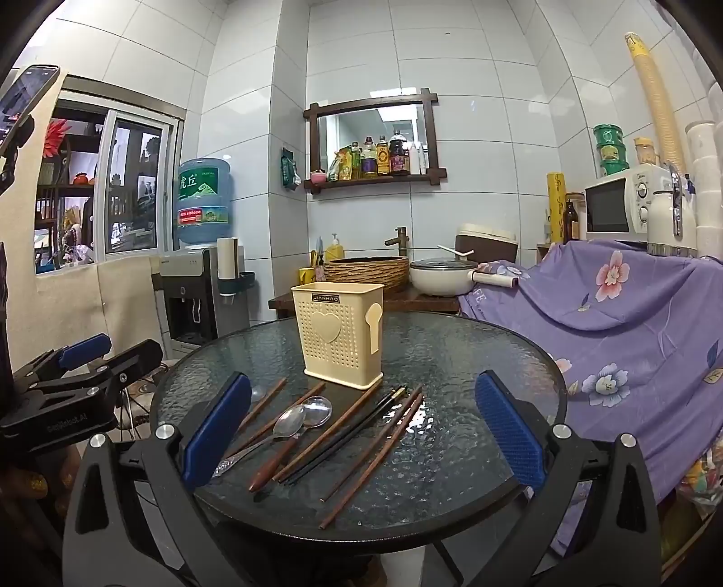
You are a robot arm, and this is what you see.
**Question:** Is pixel 142,281 further away from the camera than pixel 445,244? Return a boolean.
**Answer:** false

**Question:** How much distance lies between pixel 411,246 and pixel 137,275, point to point, in metres?
**Answer:** ~1.38 m

**Question:** Could you work out the distance between pixel 257,319 and pixel 270,202, in metres?
**Answer:** ~0.56 m

